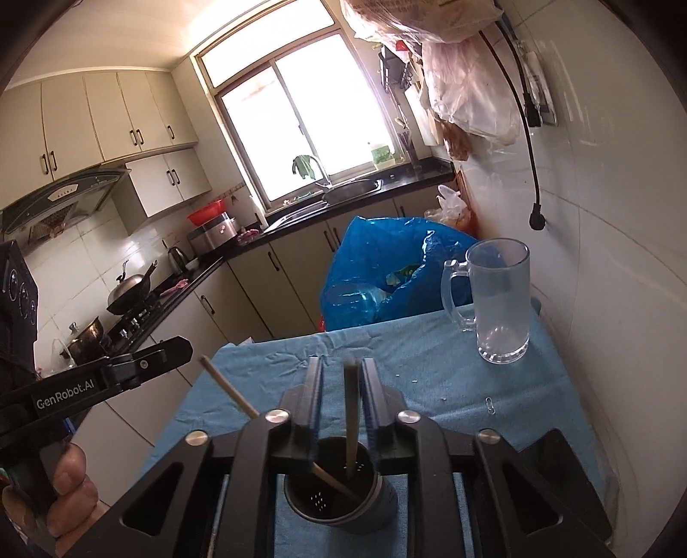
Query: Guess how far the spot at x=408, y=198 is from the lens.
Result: 1.22m
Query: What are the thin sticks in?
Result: A dark, cup-like container.
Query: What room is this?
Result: It is a kitchen.
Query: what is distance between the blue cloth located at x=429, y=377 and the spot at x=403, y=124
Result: 1.59m
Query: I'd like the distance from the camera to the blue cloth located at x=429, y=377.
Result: 0.34m
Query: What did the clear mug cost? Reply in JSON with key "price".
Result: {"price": "can't tell from the photo"}
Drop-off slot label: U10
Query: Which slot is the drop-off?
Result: The drop-off slot is U10.
